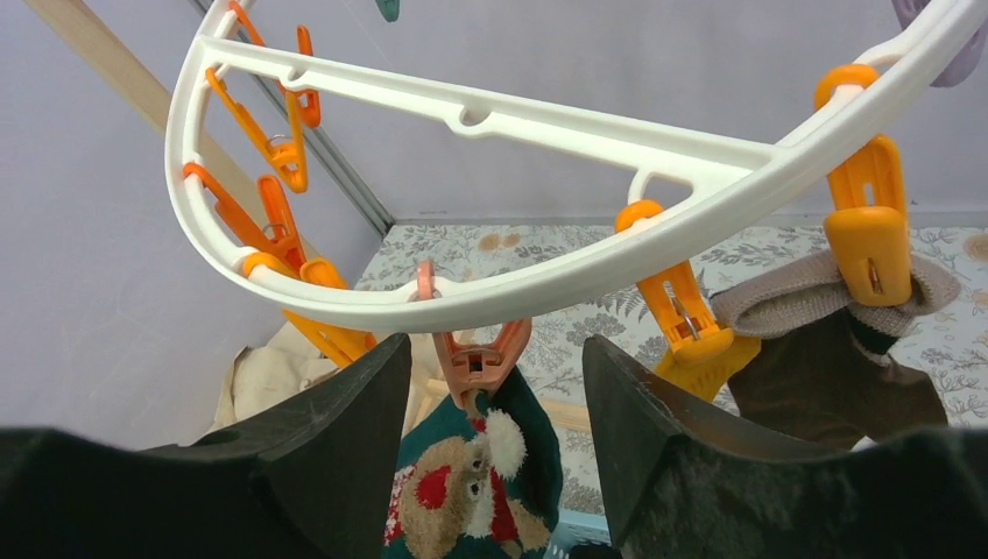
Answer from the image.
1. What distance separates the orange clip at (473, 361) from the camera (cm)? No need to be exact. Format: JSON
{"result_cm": 16}
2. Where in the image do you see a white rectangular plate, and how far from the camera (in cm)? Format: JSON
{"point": null, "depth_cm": null}
